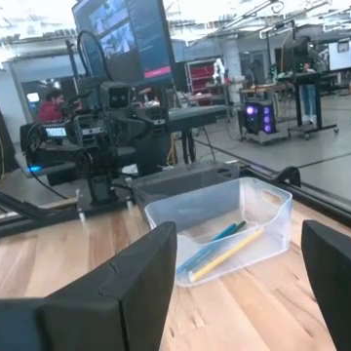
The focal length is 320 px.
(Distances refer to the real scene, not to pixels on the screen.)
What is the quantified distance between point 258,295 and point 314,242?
0.311 m

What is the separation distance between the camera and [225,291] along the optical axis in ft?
1.287

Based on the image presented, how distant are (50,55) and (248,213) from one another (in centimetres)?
505.4

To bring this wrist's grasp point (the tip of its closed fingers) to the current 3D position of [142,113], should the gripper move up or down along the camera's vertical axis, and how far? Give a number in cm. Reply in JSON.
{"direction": "up", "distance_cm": 13.6}

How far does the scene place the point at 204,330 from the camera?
335 mm

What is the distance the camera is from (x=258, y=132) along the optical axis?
16.969 ft

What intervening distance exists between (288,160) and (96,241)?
3601mm

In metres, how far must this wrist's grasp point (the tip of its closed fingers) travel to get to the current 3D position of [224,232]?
0.423

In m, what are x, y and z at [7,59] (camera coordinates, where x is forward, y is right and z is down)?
(4.830, -2.413, -1.684)

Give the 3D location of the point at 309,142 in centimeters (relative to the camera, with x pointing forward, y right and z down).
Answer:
(452.9, 200.1, -48.7)

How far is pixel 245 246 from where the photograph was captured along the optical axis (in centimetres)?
42.1

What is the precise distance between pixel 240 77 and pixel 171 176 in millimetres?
4801

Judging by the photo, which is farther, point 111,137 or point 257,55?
point 257,55

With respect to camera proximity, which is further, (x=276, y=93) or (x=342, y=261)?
(x=276, y=93)

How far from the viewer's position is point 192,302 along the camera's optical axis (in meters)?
0.383

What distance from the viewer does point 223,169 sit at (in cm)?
71.7

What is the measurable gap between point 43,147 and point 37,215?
18.5cm

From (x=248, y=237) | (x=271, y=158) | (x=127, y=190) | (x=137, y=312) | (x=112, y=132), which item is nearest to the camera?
(x=137, y=312)

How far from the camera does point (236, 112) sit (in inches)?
209.98

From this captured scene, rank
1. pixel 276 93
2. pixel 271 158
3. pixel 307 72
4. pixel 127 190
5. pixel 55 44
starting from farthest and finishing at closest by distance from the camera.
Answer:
pixel 276 93, pixel 55 44, pixel 307 72, pixel 271 158, pixel 127 190

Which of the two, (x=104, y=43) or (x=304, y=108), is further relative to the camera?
(x=304, y=108)

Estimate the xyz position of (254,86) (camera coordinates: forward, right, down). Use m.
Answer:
(5.011, 1.291, -1.442)

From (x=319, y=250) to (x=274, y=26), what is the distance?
5.653 metres

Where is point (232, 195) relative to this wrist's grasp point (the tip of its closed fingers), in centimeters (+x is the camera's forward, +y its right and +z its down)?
(46.4, 8.3, 1.7)

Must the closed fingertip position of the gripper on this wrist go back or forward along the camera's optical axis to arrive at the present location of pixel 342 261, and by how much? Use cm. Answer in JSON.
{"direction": "back", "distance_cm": 3.3}

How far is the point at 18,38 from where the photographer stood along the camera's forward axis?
4775 millimetres

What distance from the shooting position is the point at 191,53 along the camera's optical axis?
16.698 ft
